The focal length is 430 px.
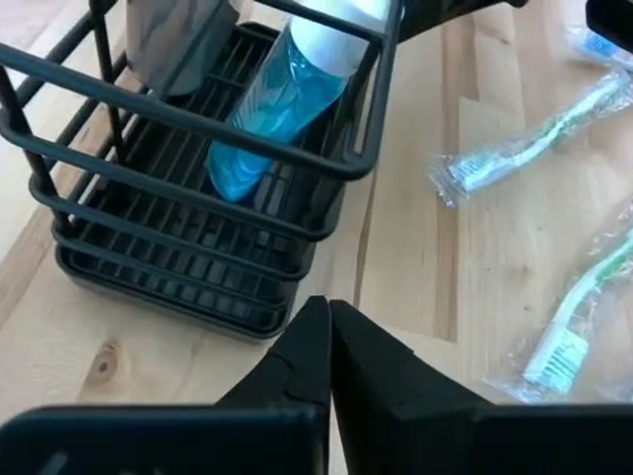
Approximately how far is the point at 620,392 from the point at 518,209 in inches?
3.24

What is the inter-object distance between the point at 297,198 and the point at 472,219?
0.263ft

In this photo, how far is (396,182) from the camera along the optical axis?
191 millimetres

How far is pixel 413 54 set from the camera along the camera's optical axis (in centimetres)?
25.4

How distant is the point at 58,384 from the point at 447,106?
21.6 centimetres

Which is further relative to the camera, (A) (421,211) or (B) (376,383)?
(A) (421,211)

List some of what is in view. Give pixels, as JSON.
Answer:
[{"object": "blue bottle", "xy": [278, 98]}]

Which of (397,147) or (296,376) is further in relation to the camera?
(397,147)

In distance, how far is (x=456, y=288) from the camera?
167mm

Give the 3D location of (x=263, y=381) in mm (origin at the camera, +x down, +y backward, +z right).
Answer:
(22, -64, -8)

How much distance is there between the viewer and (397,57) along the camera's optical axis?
9.79 inches

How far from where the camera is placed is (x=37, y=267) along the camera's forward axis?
13.0 cm

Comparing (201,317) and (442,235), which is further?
(442,235)

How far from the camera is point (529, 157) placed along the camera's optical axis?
22.4 cm

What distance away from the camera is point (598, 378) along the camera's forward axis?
0.16 metres

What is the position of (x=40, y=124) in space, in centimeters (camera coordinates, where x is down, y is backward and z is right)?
(-4.5, -16.2, -10.9)

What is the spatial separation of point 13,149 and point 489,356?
18.9 centimetres

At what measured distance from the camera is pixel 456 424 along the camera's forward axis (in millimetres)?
42
